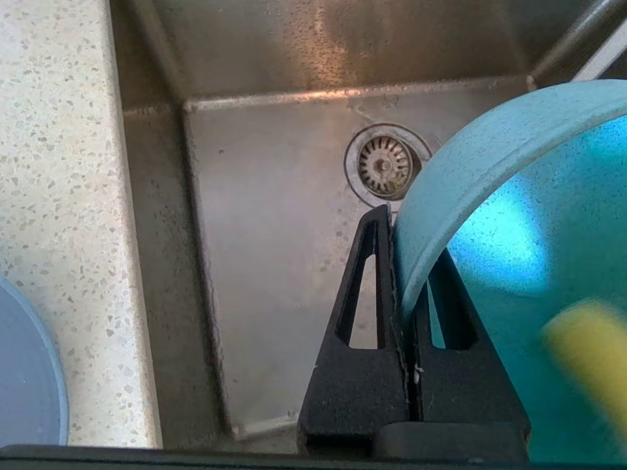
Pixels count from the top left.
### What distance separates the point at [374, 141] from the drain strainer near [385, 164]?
Estimated: 2.9 cm.

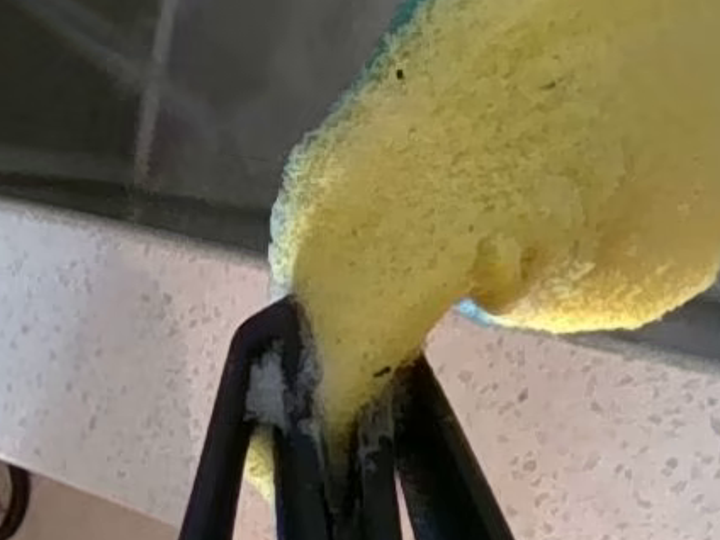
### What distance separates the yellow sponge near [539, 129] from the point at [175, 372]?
Estimated: 27.1 cm.

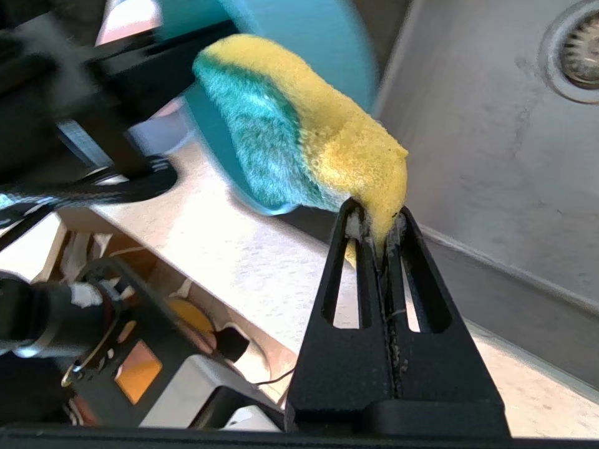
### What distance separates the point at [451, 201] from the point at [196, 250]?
Estimated: 30.4 cm.

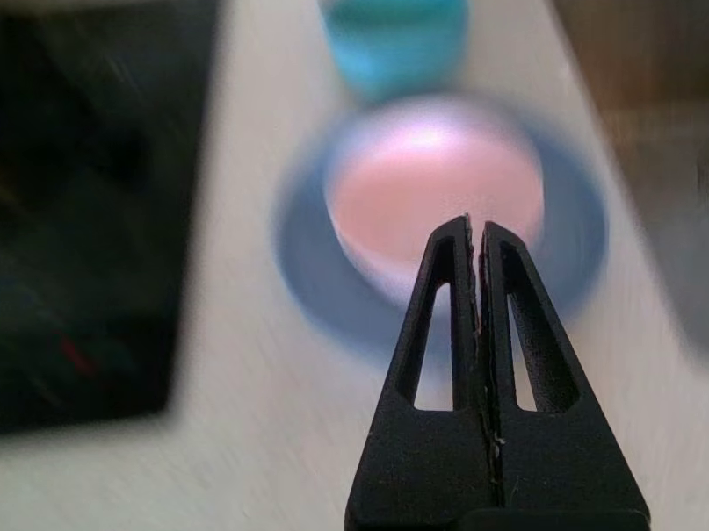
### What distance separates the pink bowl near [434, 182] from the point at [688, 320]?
Estimated: 17.3 cm.

